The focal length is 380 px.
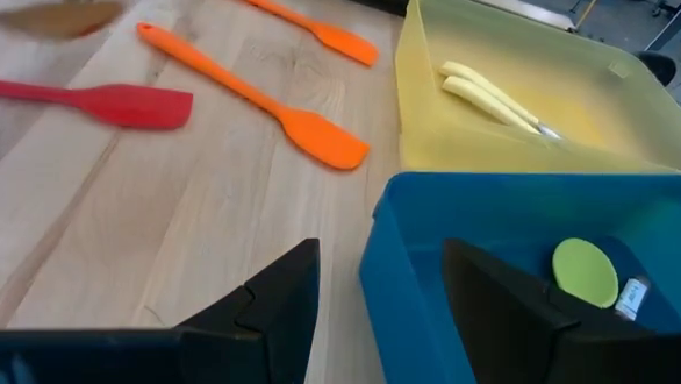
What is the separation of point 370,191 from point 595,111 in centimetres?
30.7

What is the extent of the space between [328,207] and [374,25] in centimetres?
25.8

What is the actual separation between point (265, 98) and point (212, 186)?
8.9 centimetres

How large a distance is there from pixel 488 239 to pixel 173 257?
0.196 m

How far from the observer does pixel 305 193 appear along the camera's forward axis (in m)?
0.244

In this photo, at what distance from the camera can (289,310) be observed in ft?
0.235

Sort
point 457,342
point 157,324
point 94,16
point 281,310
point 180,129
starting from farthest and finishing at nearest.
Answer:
1. point 94,16
2. point 180,129
3. point 457,342
4. point 157,324
5. point 281,310

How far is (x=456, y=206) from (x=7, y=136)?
0.258m

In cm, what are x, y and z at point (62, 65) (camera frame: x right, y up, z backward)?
(-18.8, 8.5, -25.2)

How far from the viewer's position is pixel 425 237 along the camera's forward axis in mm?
233

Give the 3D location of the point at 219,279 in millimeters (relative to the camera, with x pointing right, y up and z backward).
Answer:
(-63, -46, -195)

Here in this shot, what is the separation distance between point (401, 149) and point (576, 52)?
25.7cm

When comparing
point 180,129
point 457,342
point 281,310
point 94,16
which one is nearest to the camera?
point 281,310

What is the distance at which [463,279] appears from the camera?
9.1cm

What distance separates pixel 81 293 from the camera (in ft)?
0.570

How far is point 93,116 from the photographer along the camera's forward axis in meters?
0.234

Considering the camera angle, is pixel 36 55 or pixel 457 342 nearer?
pixel 457 342

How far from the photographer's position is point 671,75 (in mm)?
489

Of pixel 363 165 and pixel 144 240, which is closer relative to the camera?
pixel 144 240

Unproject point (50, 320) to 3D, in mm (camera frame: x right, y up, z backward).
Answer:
(-127, -56, -164)

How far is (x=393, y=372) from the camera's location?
17.8 cm

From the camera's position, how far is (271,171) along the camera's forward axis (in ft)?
0.811
